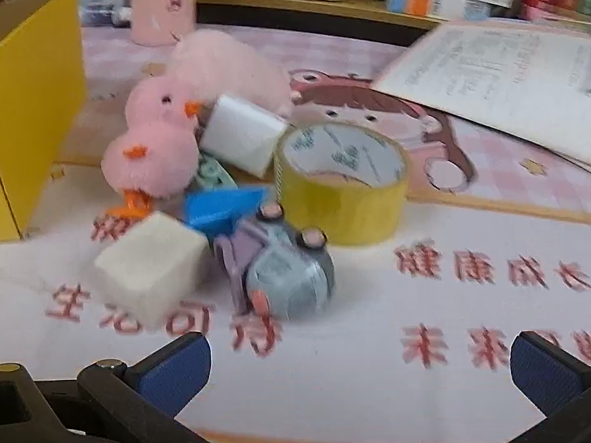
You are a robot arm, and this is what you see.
If this photo is mirrored horizontally, which side of the white foam block at [161, 259] will the yellow tape roll be on, left or right?
left
If the pink plush chick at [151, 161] were pushed sideways until it fit snugly against the yellow tape roll, which way would it travel in the photo, right or left?
right
Dragging the pink plush chick to the right in the image: away from the centre or toward the centre?
toward the centre
